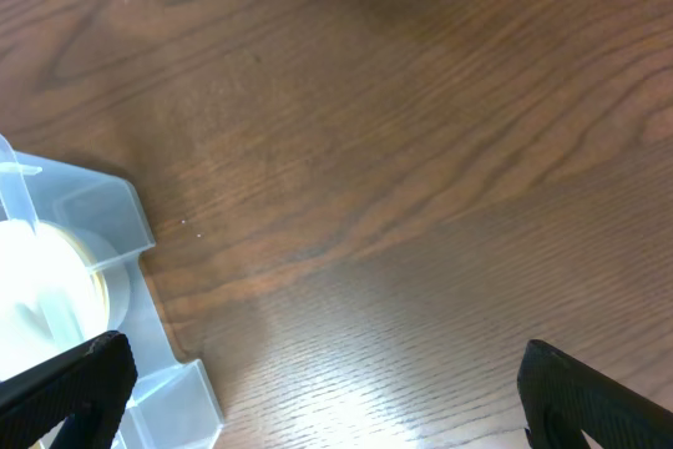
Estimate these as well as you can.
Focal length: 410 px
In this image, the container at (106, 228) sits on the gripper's left.
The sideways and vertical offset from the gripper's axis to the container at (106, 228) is 17.2 cm left and 6.7 cm down.
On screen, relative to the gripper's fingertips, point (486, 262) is higher.
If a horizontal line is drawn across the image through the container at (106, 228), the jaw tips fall below it.
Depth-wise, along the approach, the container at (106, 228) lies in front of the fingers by 21.8 cm.
